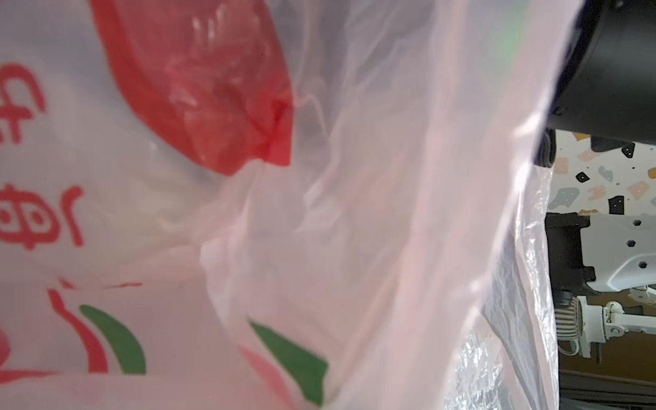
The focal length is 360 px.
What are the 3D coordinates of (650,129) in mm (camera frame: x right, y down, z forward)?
(94, -21, 103)

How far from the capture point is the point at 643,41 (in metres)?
0.089

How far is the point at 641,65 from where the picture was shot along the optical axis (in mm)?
91

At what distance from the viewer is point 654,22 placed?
0.088 m

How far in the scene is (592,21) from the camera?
3.46 inches

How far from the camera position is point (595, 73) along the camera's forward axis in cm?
9.3

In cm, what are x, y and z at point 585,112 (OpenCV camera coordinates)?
(7.4, -2.5, 10.2)

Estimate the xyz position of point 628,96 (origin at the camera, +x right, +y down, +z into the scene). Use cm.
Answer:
(8.2, -2.8, 9.6)

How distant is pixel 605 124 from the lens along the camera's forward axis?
10.5cm

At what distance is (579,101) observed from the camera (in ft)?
0.324

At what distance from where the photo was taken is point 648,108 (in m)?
0.098

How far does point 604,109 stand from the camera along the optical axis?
10.1 centimetres
